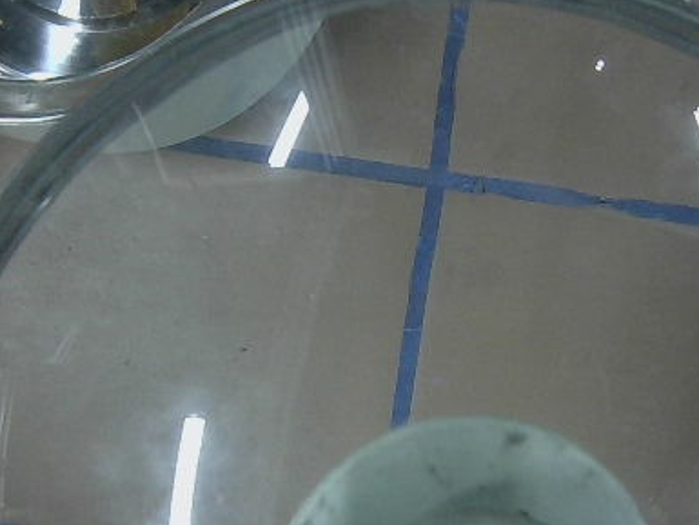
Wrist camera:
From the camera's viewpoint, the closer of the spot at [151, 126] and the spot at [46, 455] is the spot at [151, 126].
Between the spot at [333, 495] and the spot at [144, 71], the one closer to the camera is the spot at [333, 495].
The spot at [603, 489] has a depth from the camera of 0.142 metres.
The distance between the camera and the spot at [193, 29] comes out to 0.184 metres.
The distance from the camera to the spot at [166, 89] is 0.186 metres.
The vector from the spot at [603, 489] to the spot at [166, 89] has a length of 0.121 metres.
